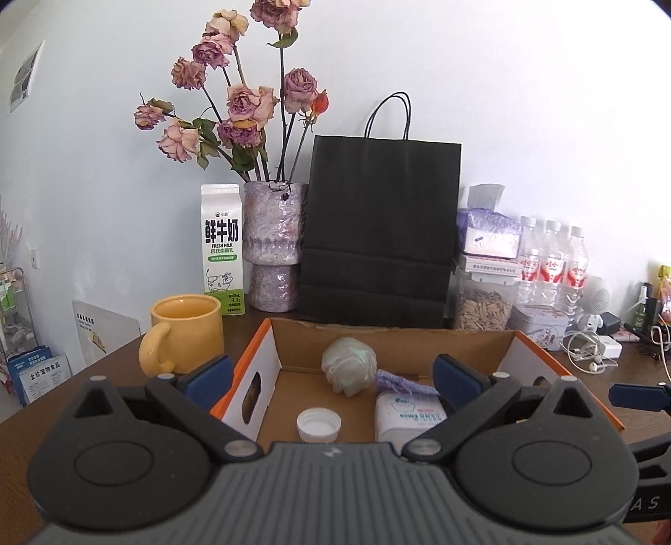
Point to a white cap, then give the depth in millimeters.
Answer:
[318,424], 264 millimeters

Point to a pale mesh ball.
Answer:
(349, 371)

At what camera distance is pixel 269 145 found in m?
0.594

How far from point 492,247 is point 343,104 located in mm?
399

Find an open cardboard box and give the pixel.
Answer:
[394, 342]

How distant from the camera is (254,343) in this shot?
295 millimetres

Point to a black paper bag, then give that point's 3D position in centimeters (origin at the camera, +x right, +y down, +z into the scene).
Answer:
(380, 227), at (7.6, -8.6, 50.2)

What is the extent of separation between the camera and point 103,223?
773 mm

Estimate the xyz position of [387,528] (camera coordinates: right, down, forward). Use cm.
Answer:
(0.9, 4.0, 3.8)

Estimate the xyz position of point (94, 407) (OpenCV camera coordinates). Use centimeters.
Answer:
(-7.1, 3.8, 6.7)

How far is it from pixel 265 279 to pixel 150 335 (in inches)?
11.23

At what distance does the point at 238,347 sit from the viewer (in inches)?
16.97

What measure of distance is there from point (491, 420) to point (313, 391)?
294 millimetres

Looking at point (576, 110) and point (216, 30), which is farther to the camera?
point (576, 110)

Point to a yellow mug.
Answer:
[185,333]

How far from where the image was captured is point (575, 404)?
69mm

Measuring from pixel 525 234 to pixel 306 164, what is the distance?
452mm

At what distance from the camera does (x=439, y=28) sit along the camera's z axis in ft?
1.558

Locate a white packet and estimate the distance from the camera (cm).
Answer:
[409,419], 23.5 cm

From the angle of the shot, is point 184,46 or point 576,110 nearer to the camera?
point 576,110

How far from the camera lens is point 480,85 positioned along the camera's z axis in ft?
1.614

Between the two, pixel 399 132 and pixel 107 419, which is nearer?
pixel 107 419
